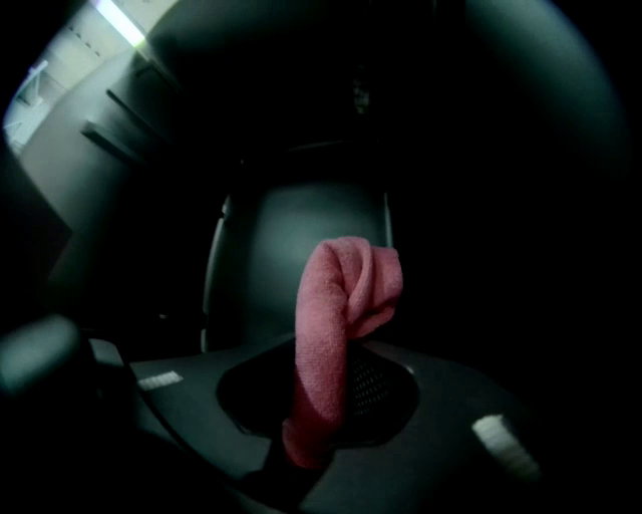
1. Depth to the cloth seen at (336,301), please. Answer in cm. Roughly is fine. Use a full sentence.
The cloth seen at (336,301) appears at a camera distance of 8 cm.
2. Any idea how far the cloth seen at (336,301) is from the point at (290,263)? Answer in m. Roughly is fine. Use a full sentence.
As the crow flies, the cloth seen at (336,301) to the point at (290,263) is 0.12 m.
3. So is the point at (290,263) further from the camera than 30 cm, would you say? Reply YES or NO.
NO.
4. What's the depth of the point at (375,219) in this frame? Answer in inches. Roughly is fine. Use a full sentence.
The point at (375,219) appears at a camera distance of 7 in.
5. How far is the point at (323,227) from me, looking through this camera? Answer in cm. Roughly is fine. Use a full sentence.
Relative to the camera, the point at (323,227) sits at a depth of 19 cm.
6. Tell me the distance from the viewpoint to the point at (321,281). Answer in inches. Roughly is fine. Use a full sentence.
In camera coordinates, the point at (321,281) has a depth of 3 in.
